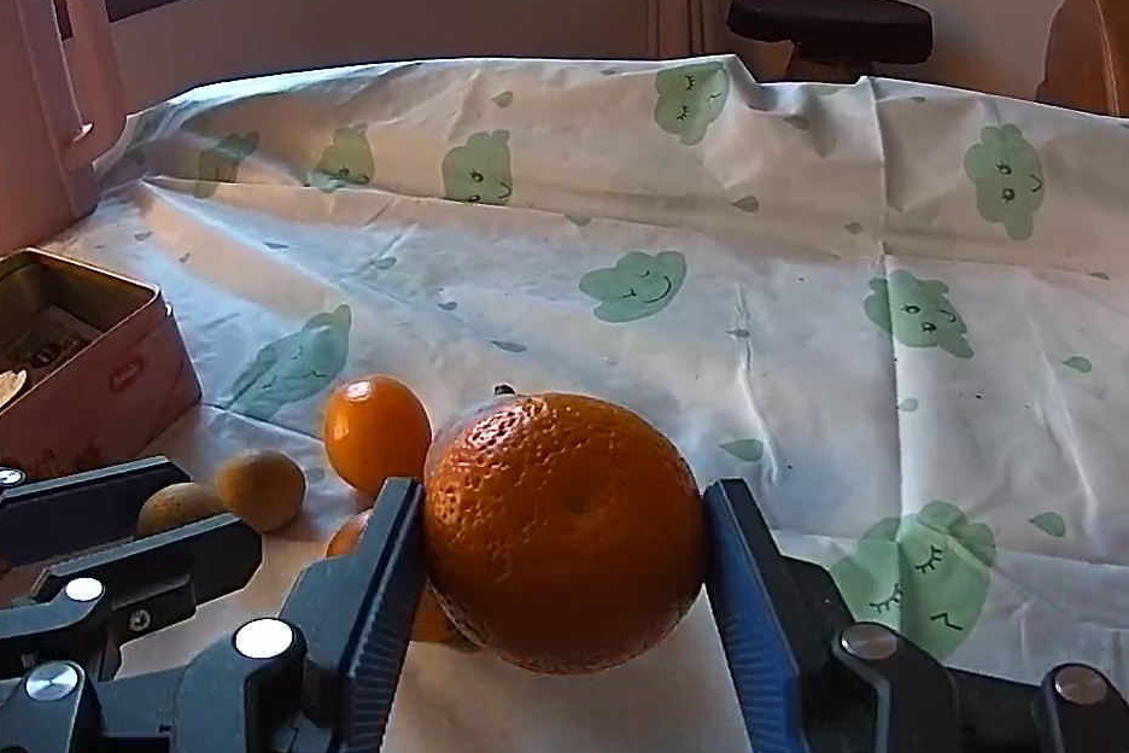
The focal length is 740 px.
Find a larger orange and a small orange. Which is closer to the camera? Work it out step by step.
Larger orange: at (561, 509), depth: about 10.2 cm
Small orange: at (373, 422), depth: about 21.7 cm
Depths: 10.2 < 21.7
Closer: larger orange
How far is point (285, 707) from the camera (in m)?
0.067
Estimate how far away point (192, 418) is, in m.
0.264
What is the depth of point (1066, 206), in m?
0.308
